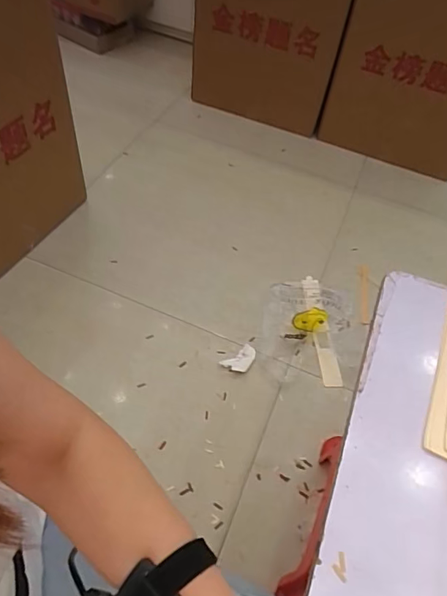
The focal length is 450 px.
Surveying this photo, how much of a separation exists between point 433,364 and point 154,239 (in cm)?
96.0

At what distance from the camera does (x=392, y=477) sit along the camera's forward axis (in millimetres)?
492

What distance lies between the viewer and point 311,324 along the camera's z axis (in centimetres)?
117.7

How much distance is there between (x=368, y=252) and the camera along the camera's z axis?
1411 millimetres

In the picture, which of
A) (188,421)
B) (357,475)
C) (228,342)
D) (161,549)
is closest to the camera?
(161,549)

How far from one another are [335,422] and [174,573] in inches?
31.51

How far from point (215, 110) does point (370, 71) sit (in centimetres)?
63.5

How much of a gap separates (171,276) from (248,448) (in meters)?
0.54

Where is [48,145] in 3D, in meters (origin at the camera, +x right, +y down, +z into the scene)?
(-0.456, -0.396, 1.165)

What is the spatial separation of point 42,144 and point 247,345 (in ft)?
2.40

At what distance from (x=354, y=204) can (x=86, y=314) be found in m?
0.92

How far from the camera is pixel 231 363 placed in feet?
3.64

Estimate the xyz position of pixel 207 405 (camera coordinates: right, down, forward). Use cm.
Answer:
(-3.7, 24.6, 103.7)

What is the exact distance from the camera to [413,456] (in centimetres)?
51.0

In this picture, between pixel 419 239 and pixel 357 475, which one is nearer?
pixel 357 475

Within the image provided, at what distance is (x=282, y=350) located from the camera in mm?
1150

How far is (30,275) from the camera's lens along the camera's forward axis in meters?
1.24

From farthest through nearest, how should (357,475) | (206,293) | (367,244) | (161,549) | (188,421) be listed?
1. (367,244)
2. (206,293)
3. (188,421)
4. (357,475)
5. (161,549)

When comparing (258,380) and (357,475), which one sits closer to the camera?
(357,475)

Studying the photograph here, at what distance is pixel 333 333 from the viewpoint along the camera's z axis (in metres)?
1.22

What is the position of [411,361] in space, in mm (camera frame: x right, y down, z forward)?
(246, 82, 589)

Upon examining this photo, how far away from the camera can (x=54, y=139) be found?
1186 millimetres

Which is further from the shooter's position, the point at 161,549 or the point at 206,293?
the point at 206,293
